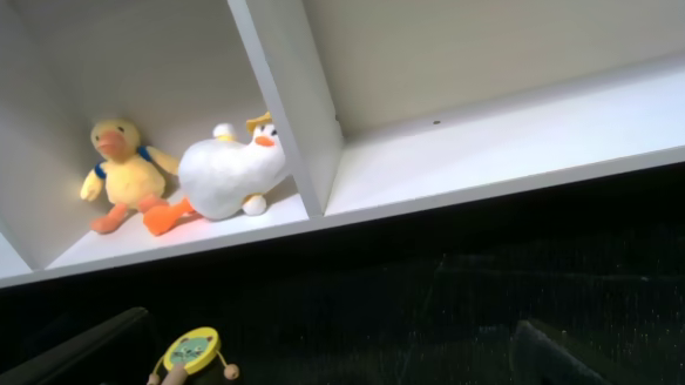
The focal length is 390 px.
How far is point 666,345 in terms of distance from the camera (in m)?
0.23

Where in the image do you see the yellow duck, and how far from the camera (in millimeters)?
(120, 173), 441 millimeters

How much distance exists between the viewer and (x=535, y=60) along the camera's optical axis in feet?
1.44

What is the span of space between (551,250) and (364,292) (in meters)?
0.17

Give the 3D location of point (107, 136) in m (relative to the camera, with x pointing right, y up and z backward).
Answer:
(-0.266, 0.063, -0.430)

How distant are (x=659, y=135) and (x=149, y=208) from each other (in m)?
0.47

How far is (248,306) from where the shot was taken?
38.2cm

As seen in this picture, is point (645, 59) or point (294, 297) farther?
point (645, 59)

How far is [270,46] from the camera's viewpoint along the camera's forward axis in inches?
11.08

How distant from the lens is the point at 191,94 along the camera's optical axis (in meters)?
0.46

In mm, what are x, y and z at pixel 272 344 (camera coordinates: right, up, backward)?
(-60, -131, -328)

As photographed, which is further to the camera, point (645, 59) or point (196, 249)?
point (645, 59)

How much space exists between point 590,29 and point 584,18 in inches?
0.58

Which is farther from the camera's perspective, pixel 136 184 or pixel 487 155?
pixel 136 184

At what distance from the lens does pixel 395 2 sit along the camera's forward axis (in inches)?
16.61

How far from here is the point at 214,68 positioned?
1.441 feet

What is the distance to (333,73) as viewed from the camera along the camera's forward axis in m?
0.46

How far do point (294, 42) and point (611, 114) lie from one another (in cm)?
28.7
